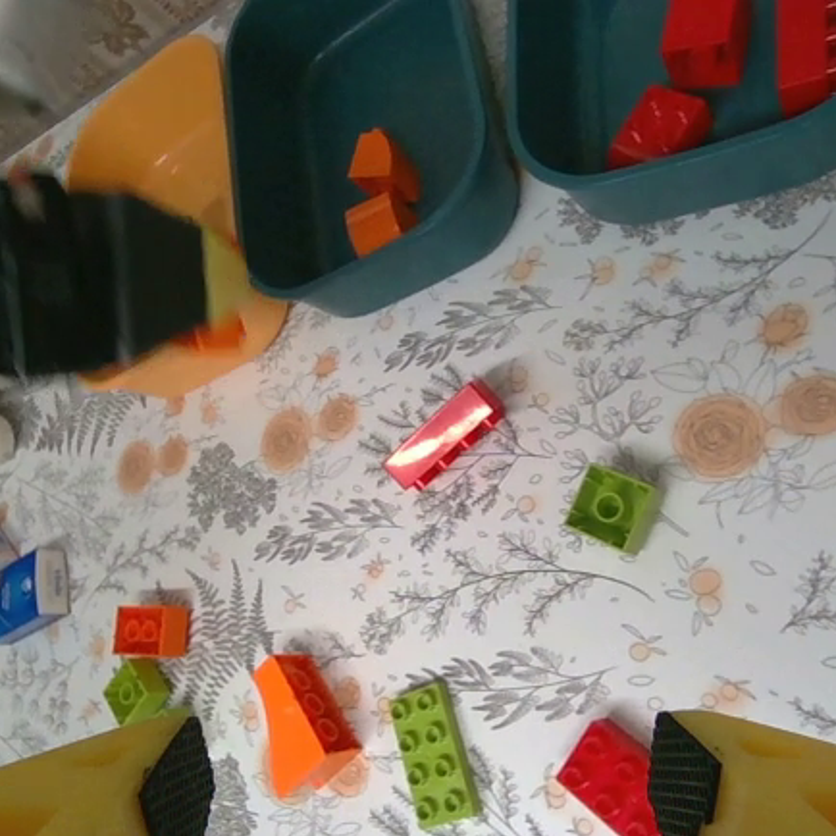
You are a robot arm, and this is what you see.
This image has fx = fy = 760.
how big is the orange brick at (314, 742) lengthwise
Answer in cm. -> It measures roughly 7.2 cm.
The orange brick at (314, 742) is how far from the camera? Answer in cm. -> Depth: 38.0 cm.
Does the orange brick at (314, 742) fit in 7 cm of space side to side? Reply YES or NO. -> YES
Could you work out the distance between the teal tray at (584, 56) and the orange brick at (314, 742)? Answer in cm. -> Around 39.3 cm.
